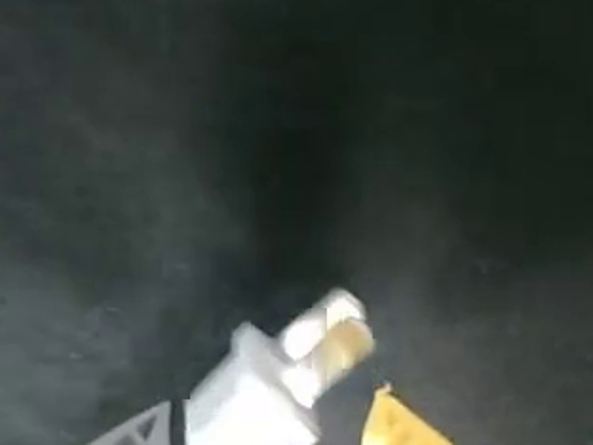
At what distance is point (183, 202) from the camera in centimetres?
13.1

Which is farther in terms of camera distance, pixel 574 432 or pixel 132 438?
pixel 574 432

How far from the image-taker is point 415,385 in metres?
0.149

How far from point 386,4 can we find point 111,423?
8.1 cm

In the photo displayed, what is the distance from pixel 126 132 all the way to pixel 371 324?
0.166 ft

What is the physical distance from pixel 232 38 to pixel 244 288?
1.54 inches

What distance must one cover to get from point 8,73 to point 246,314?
0.052 m

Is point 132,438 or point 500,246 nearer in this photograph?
point 132,438

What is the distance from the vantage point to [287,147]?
0.130 metres

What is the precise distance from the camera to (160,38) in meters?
0.122

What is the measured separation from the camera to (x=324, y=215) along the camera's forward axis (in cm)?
13.5

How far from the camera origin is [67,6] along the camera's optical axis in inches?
4.68

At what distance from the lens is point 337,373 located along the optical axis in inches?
5.55

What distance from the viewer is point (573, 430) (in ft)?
0.512

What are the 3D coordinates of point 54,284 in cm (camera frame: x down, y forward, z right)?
(1.0, 13.4, -3.8)

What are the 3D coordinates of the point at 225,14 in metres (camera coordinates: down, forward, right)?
(-0.029, 0.122, -0.010)

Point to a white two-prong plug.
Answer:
(286, 367)
